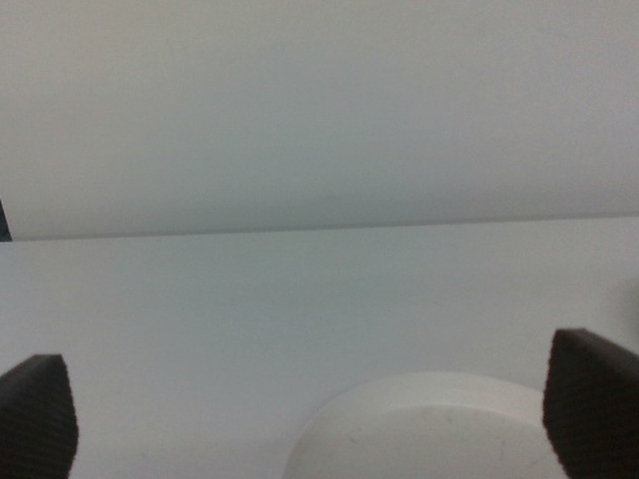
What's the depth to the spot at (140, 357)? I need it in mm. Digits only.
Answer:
413
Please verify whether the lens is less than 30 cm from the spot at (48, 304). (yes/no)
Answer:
No
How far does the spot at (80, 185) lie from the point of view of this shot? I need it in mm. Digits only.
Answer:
591
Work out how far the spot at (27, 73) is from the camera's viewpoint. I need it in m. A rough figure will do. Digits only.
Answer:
0.54
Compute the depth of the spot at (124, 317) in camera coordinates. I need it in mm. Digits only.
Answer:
455
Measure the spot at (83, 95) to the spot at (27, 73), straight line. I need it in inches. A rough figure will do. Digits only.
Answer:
2
